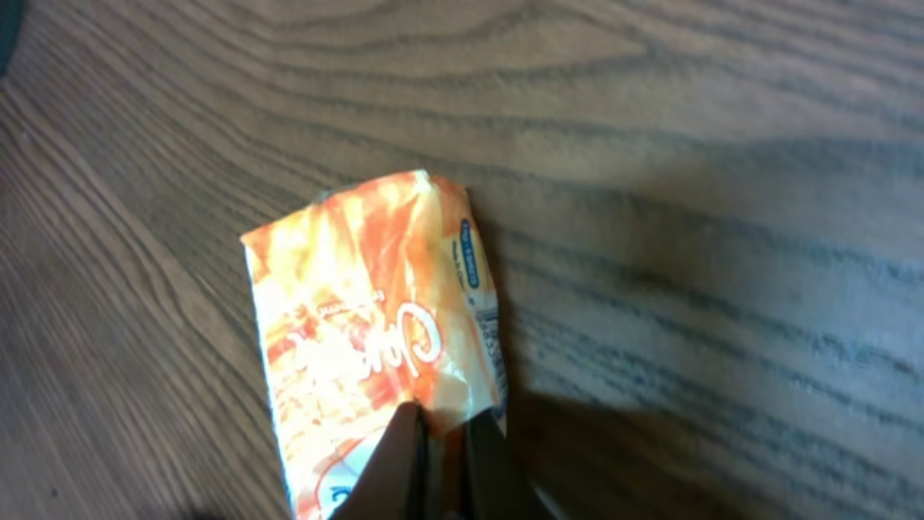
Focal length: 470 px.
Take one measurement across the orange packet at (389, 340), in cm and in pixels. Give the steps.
Real size ≈ 5.2 cm
Endpoints: (265, 365), (496, 319)
Apparent size = √((496 - 265)² + (365 - 319)²) = 236 px
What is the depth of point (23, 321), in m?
0.21
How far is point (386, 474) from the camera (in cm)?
6.5
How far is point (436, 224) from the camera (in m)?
0.09
